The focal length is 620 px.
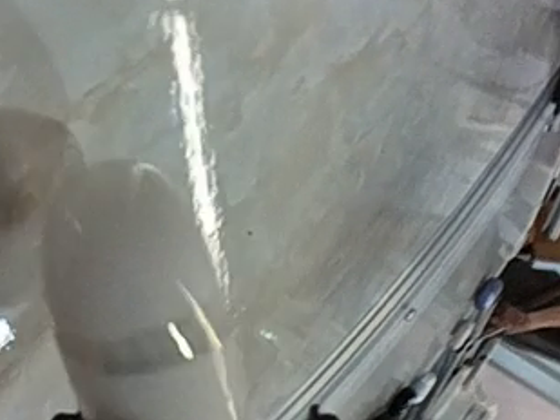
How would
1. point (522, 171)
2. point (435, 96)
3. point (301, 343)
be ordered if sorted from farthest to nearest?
1. point (522, 171)
2. point (301, 343)
3. point (435, 96)

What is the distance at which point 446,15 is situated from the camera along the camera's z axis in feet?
0.76

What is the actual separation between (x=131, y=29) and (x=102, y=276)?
0.06 m

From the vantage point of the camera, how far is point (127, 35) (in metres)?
0.11

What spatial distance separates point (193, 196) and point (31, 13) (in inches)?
2.90

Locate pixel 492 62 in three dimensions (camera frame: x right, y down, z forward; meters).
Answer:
(0.118, -0.078, 0.321)

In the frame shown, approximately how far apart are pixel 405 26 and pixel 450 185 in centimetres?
18.9

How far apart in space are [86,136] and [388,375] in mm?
531

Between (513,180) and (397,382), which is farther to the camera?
(397,382)

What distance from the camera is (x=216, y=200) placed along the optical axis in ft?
0.54

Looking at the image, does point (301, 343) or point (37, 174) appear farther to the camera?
point (301, 343)

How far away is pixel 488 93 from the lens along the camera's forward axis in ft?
1.12

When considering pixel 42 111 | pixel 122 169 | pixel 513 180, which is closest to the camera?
pixel 42 111

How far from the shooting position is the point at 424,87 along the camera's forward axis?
249mm

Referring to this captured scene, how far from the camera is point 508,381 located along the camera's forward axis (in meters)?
3.44

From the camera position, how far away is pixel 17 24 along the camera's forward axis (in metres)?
0.09

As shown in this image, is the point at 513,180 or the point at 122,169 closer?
the point at 122,169

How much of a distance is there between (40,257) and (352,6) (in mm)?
109

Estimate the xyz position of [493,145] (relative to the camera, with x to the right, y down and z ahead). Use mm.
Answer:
(156, -43, 430)

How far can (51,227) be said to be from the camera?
0.393ft

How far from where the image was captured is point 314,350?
324 millimetres

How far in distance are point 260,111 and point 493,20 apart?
184 millimetres

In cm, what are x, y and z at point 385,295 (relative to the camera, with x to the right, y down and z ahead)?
(6.6, 5.4, 38.4)
